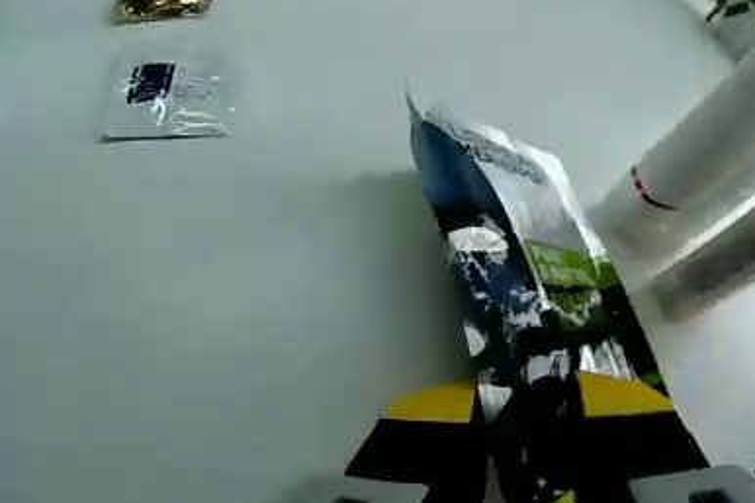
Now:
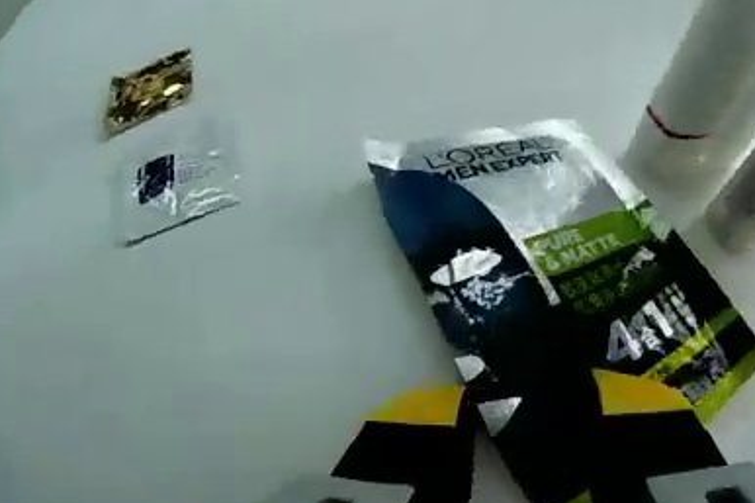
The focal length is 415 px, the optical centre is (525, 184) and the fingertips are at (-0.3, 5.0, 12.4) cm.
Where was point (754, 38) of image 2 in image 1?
[747, 136]
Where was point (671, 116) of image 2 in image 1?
[652, 183]
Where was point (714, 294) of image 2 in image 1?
[646, 356]
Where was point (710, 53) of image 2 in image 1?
[706, 140]
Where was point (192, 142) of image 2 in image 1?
[197, 59]
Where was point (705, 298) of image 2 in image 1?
[639, 356]
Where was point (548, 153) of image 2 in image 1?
[539, 177]
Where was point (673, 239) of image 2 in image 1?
[622, 296]
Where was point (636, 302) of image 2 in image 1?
[596, 337]
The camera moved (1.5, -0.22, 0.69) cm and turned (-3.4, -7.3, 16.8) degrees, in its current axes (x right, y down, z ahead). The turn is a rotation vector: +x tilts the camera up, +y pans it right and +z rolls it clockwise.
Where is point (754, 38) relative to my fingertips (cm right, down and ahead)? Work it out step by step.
Same point in image 1: (747, 136)
Lens distortion: too large to triangulate
Depth by eye: about 14.3 cm
Right of the camera: about 9.4 cm
Down from the camera: about -6.0 cm
From the fingertips = (right, down, depth) - fingertips = (9.4, -6.0, 14.3) - (-0.3, 5.0, 12.4) = (9.7, -11.0, 1.9) cm
Between the fingers? no
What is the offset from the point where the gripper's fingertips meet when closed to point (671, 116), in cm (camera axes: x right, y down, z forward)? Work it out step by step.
Same point in image 1: (652, 183)
Lens distortion: too large to triangulate
Depth by eye: about 17.9 cm
Right of the camera: about 6.7 cm
Down from the camera: about -3.1 cm
From the fingertips = (right, down, depth) - fingertips = (6.7, -3.1, 17.9) - (-0.3, 5.0, 12.4) = (7.0, -8.1, 5.5) cm
Between the fingers? no
